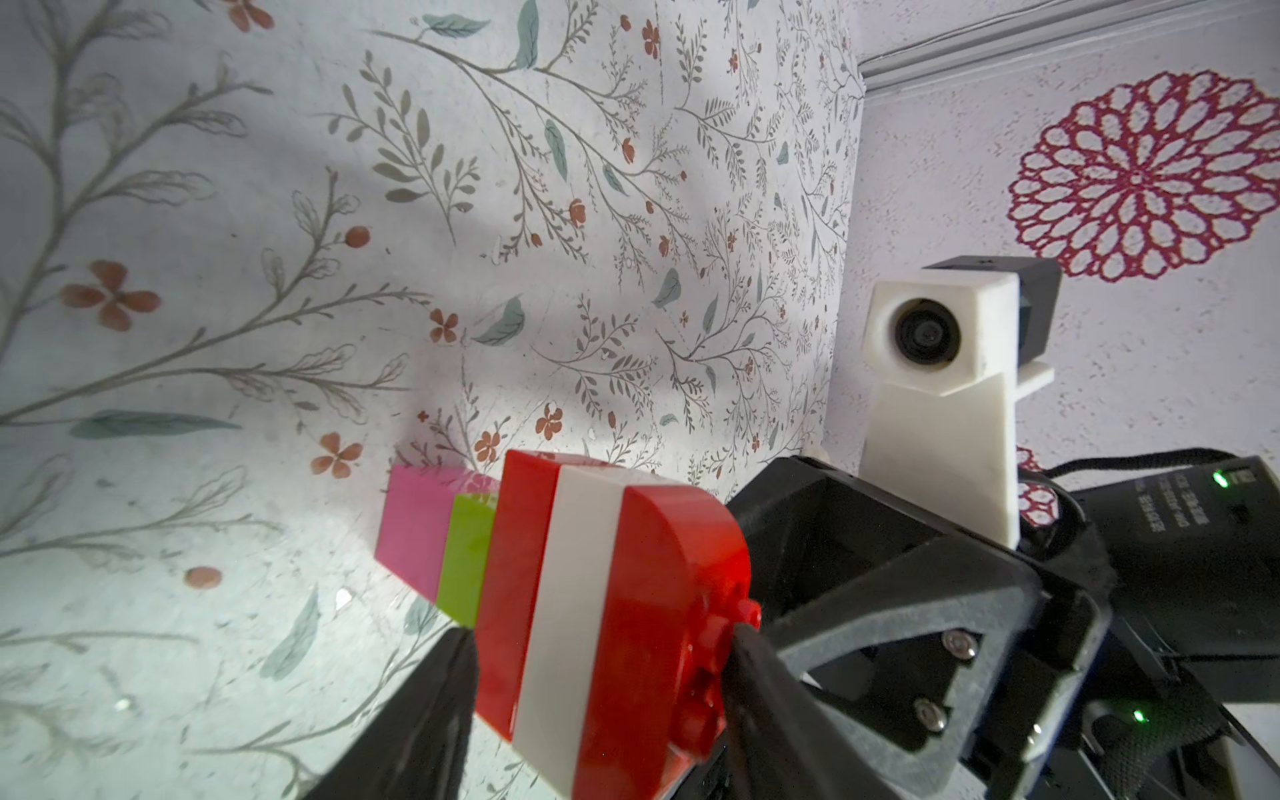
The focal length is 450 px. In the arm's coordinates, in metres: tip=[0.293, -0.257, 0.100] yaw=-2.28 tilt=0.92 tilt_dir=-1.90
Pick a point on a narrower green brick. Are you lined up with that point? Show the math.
Narrower green brick: pixel (468, 553)
Spot straight below the gripper: (398, 523)
Error right in the image ≈ -0.004 m
Error up in the image ≈ 0.008 m, ignoring height (the point only appears below the landing spot because of the viewpoint)
Image right, in the arm's axes = (cos(yaw), sin(yaw)) = (cos(-2.28), sin(-2.28)) = (-0.651, -0.759)
Image up, in the arm's axes = (-sin(yaw), cos(yaw)) = (0.759, -0.651)
Move = error right × image right + error up × image up = -0.004 × (-0.651, -0.759) + 0.008 × (0.759, -0.651) = (0.009, -0.002) m
New position = tip + move = (0.293, -0.257) + (0.009, -0.002) = (0.302, -0.259) m
Length of the move = √(0.009² + (-0.002)²) = 0.009 m
Lined up (within 0.02 m)? 0.009 < 0.02, so yes
